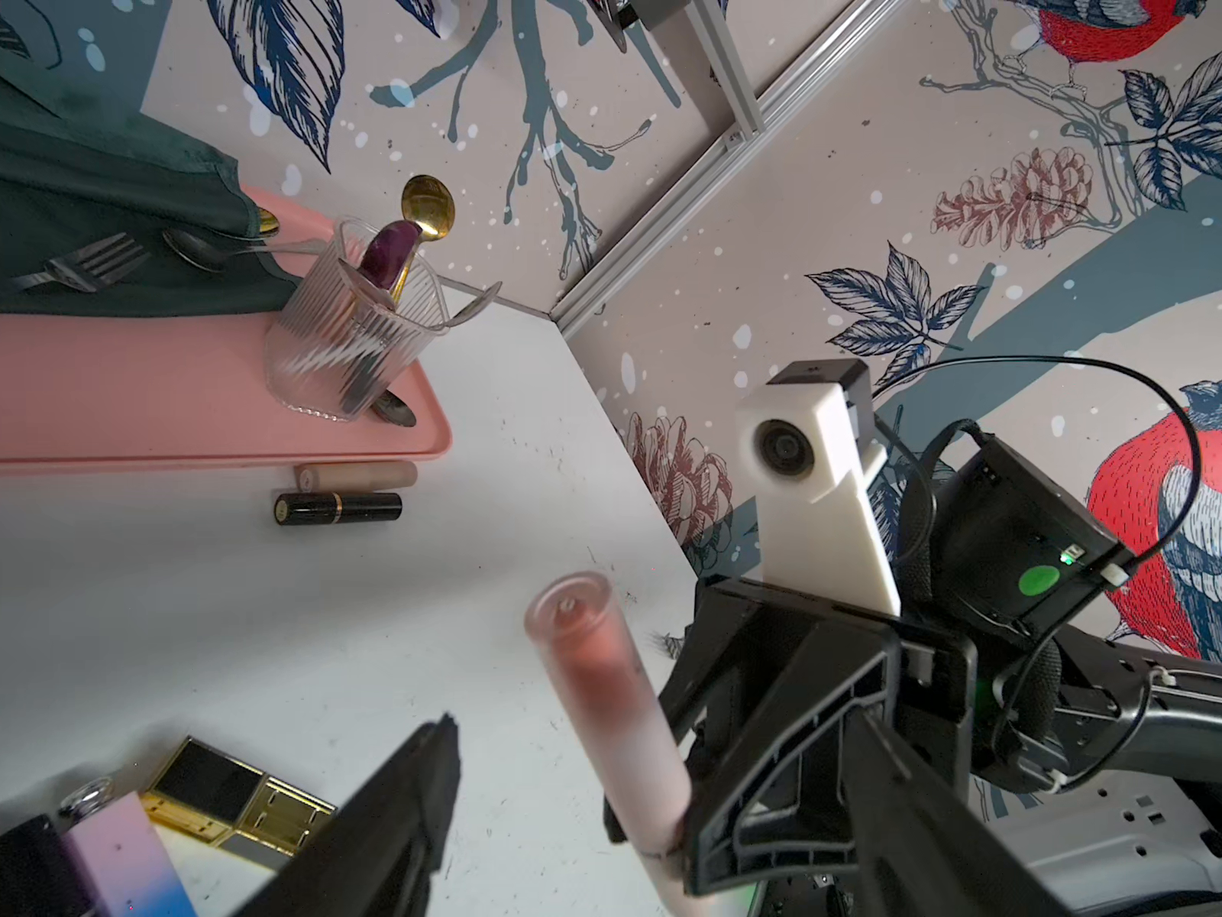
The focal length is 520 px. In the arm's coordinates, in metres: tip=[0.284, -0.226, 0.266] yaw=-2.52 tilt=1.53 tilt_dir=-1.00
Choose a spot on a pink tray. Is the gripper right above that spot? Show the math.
Pink tray: at (58, 393)
Where the gripper would land: below the image
Offset right in the image: about -0.196 m
Offset up in the image: about 0.192 m
Image right, in the arm's axes = (cos(yaw), sin(yaw)) = (cos(-2.52), sin(-2.52)) = (-0.813, -0.582)
Image up, in the arm's axes = (-sin(yaw), cos(yaw)) = (0.582, -0.813)
Move = offset right * image right + offset up * image up = -0.196 * (-0.813, -0.582) + 0.192 * (0.582, -0.813) = (0.271, -0.042) m
Goal = tip + move = (0.284, -0.226) + (0.271, -0.042) = (0.555, -0.268) m
Distance to move = sqrt(0.271^2 + (-0.042)^2) = 0.274 m
Lined up (within 0.02 m)? 0.274 >= 0.02, so no
